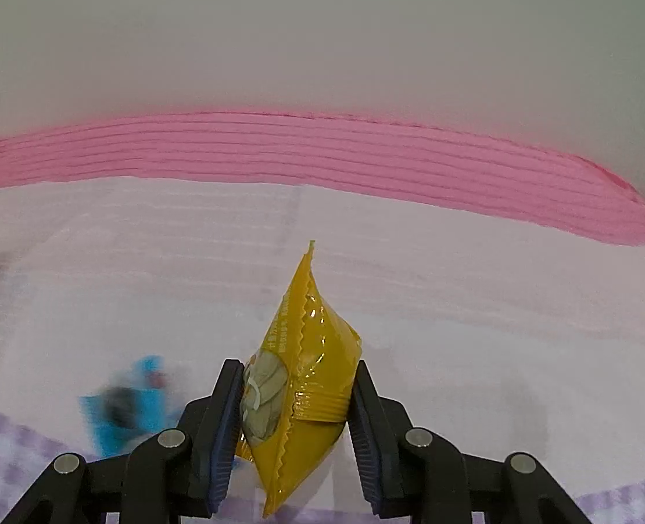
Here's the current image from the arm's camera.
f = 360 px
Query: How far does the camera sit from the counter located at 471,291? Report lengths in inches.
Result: 9.4
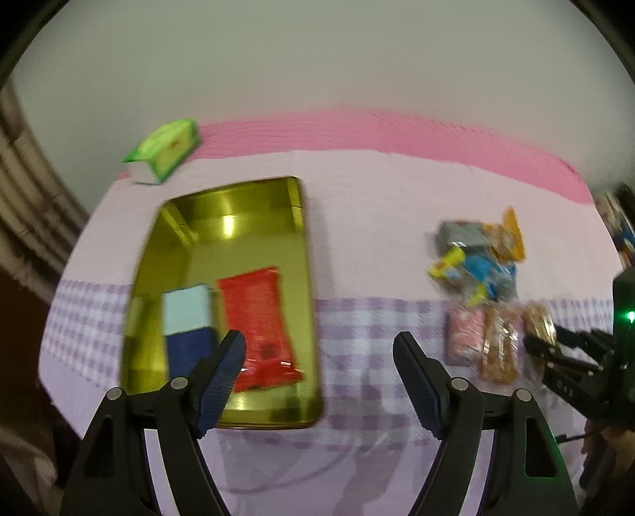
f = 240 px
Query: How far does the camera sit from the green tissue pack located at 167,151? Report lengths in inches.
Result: 12.9
